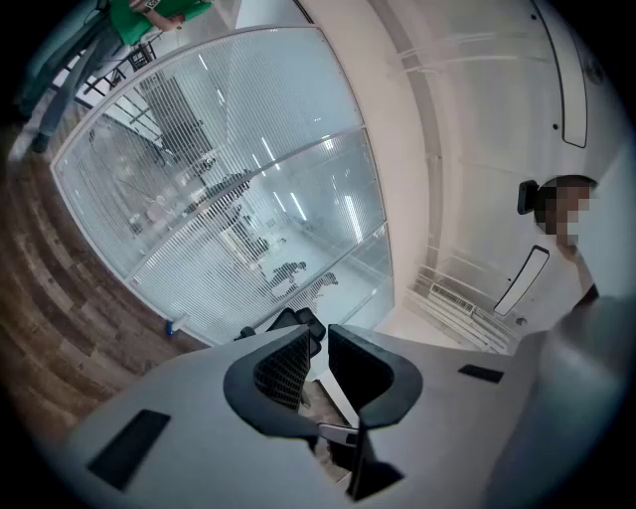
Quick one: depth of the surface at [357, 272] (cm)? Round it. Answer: 162 centimetres.
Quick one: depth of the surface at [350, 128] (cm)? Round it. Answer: 96 centimetres.
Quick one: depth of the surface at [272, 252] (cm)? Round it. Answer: 105 centimetres.
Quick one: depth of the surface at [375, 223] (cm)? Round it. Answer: 148 centimetres.
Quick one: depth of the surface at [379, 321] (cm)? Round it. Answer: 244 centimetres.
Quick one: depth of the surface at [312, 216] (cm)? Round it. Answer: 111 centimetres.
